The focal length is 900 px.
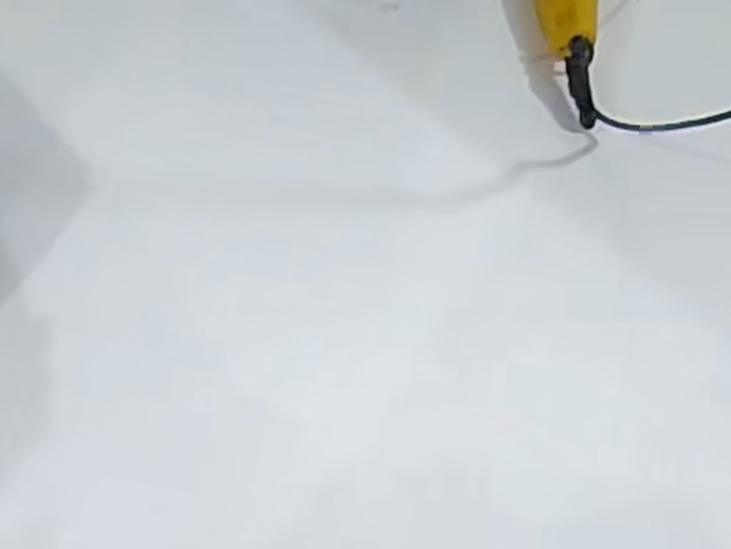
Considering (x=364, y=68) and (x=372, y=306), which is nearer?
(x=372, y=306)

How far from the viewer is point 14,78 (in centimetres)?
87.2

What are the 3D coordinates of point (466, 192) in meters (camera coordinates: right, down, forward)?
(0.092, -0.075, 0.830)

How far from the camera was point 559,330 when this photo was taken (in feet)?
2.446

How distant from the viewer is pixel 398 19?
962mm

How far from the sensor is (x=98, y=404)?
66.7cm

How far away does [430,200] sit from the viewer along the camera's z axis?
82.2 centimetres

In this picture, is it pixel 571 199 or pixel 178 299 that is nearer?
pixel 178 299

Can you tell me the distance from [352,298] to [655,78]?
433 mm

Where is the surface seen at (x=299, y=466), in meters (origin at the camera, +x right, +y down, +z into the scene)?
(-0.050, 0.145, 0.677)

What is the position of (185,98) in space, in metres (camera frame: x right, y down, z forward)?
(-0.176, -0.172, 0.873)

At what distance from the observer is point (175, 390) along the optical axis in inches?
26.85

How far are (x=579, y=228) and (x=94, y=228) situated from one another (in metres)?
0.425

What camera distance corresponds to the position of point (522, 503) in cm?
68.5

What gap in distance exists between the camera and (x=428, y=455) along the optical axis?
2.282 feet

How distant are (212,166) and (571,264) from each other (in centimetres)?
33.2

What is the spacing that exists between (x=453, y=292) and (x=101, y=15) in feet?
1.623

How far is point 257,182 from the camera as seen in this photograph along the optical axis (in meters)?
0.816

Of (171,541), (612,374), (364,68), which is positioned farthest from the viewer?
(364,68)

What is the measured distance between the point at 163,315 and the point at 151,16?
39.1 cm

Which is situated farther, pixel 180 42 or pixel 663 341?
pixel 180 42

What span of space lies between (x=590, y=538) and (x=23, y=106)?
63.4cm

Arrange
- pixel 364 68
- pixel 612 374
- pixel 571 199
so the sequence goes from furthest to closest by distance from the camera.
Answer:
pixel 364 68
pixel 571 199
pixel 612 374
